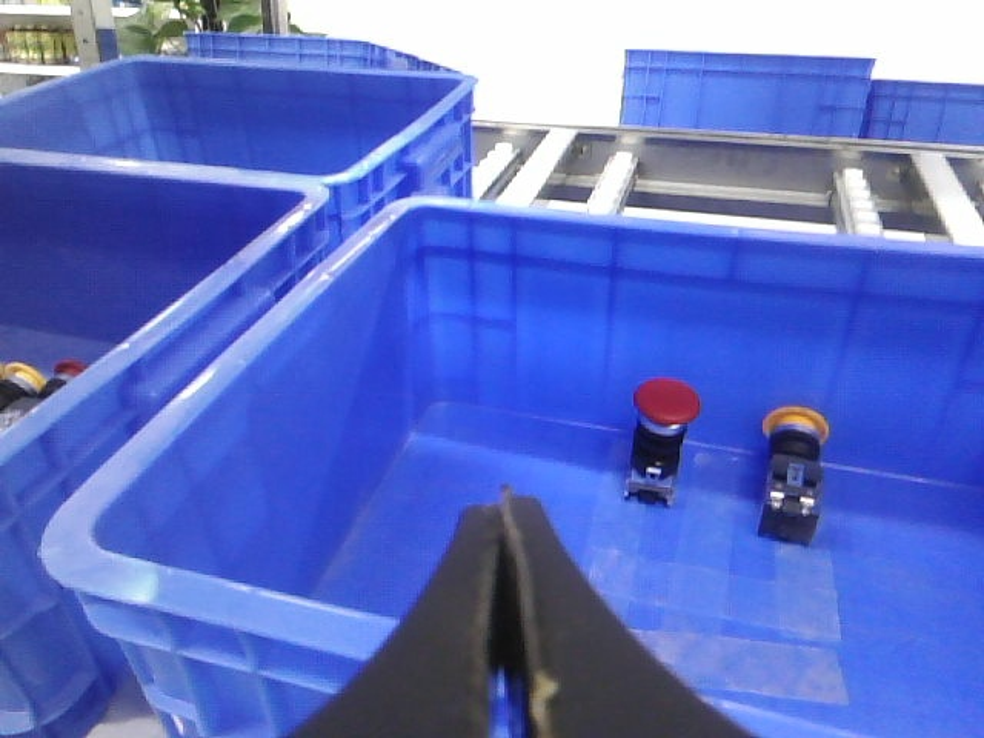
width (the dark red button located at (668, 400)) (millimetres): 36
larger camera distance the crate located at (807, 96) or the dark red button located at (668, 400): crate
